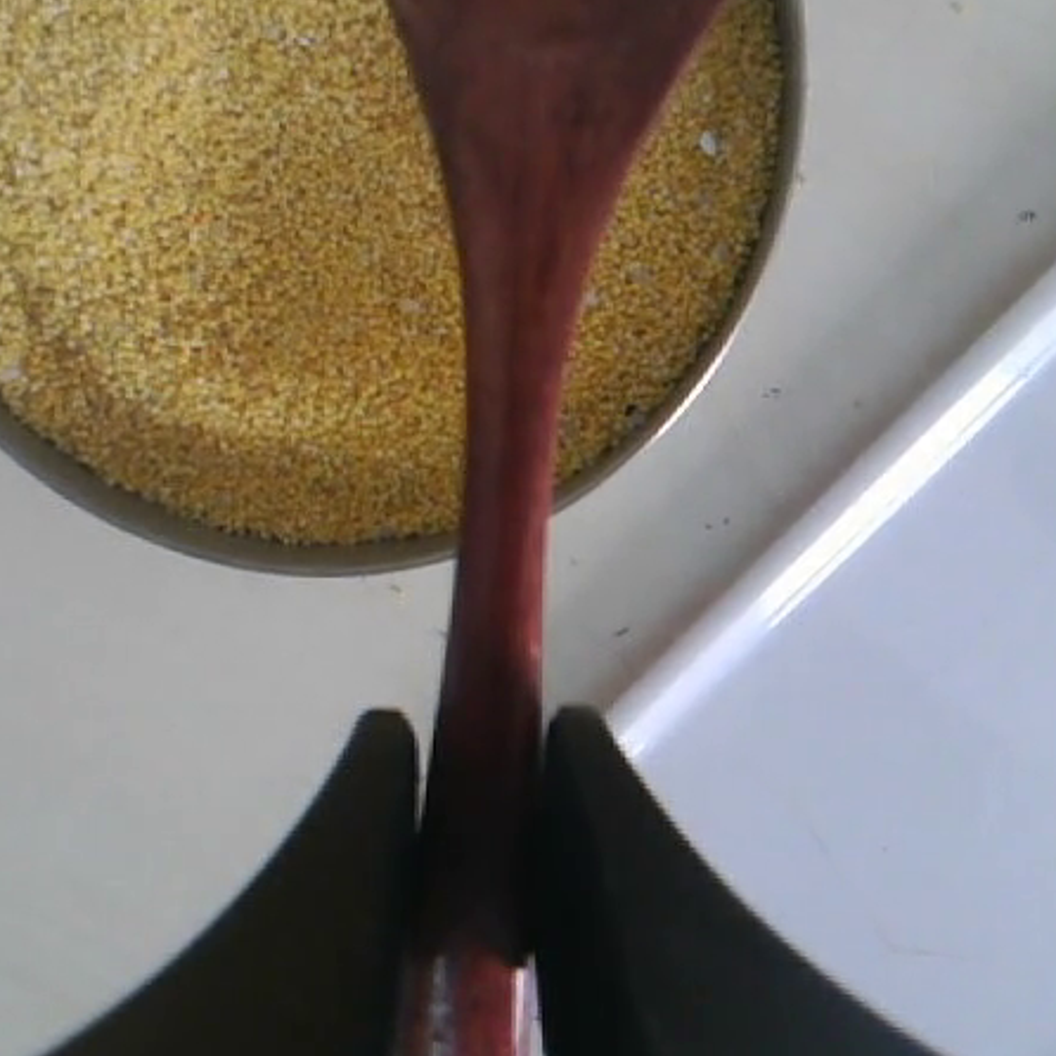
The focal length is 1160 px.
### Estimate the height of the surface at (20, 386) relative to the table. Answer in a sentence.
Its height is 59 mm.

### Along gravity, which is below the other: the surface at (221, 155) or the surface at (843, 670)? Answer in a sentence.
The surface at (843, 670) is lower.

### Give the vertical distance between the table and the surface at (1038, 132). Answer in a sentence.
Its height is 0 mm.

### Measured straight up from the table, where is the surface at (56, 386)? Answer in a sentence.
Its height is 58 mm.

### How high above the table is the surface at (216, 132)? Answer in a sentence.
It's 52 mm up.

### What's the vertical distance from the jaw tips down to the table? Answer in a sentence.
The tips are 152 mm up.

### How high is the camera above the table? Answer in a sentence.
The camera is at 260 mm.

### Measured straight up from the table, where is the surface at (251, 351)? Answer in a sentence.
Its height is 59 mm.

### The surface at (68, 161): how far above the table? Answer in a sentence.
It's 62 mm up.

